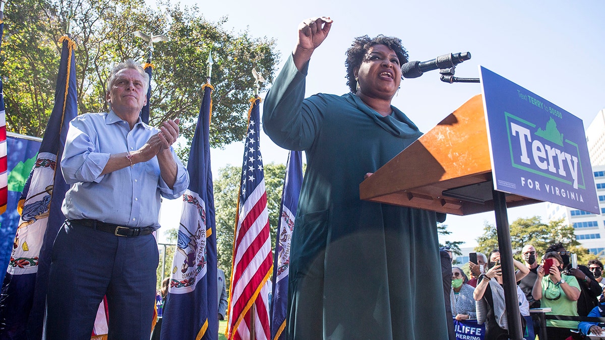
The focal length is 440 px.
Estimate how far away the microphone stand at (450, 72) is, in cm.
206.6
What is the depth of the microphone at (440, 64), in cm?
209.8
